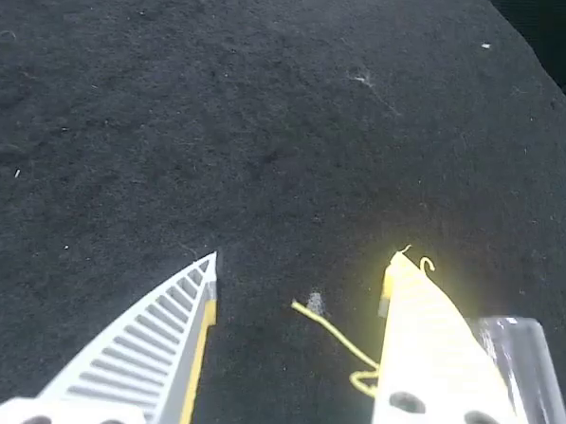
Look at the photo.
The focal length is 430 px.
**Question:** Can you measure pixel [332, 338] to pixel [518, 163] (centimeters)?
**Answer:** ~20.3 cm.

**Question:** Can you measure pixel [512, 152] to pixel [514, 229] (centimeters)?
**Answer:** ~6.4 cm.

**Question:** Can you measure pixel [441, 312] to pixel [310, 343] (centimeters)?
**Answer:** ~9.6 cm.

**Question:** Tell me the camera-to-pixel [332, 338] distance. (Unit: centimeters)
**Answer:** ~19.8 cm.

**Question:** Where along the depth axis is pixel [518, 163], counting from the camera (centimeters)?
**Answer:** ~30.9 cm.

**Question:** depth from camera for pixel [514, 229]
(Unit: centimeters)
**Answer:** ~28.0 cm.

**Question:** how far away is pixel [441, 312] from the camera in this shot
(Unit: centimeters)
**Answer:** ~10.7 cm.

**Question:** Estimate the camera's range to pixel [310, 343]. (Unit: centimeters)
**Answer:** ~19.2 cm.

